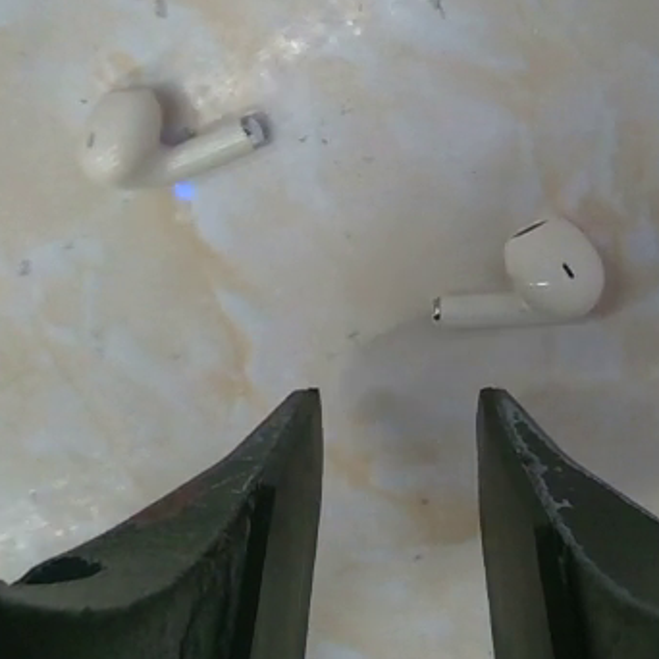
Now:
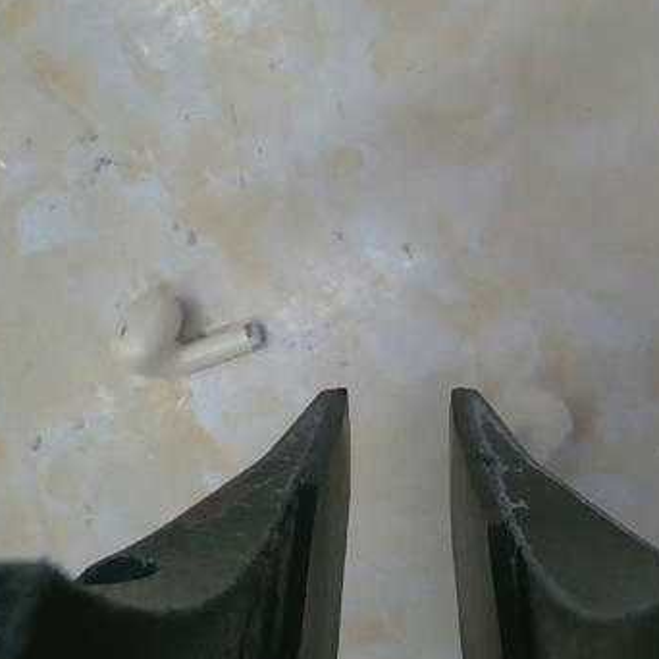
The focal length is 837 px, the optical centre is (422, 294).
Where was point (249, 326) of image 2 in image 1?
[247, 120]
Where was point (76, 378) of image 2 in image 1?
[53, 192]
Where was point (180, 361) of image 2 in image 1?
[169, 167]
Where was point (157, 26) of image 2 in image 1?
out of view
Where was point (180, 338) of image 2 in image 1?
[164, 139]
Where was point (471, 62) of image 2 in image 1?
out of view
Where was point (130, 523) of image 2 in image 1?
[144, 349]
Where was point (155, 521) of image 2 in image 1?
[171, 347]
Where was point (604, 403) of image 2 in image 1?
out of view
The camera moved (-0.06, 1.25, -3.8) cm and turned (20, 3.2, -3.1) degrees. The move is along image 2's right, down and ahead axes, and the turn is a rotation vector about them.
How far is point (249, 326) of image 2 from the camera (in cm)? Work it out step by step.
In image 1: (247, 120)
Lens distortion: small
Corrected for the turn = (247, 120) rotated by (-20, -3.2, 3.1) degrees = (201, 405)
Disparity in y = 405 - 326 = 79 px
Pixels from centre = 405 - 294 = 111 px
Depth = (focal length * move down - pixels from centre * move ahead) / disparity = (837 * 1.25 - 111 * (-3.8)) / 79 = (1046.25 - (-421.8)) / 79 = 1468.05 / 79 = 18.6 cm
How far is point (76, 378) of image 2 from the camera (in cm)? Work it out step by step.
In image 1: (53, 192)
Lens distortion: small
Corrected for the turn = (53, 192) rotated by (-20, -3.2, 3.1) degrees = (-12, 467)
Disparity in y = 467 - 378 = 89 px
Pixels from centre = 467 - 294 = 173 px
Depth = (focal length * move down - pixels from centre * move ahead) / disparity = (837 * 1.25 - 173 * (-3.8)) / 89 = (1046.25 - (-657.4)) / 89 = 1703.65 / 89 = 19.1 cm
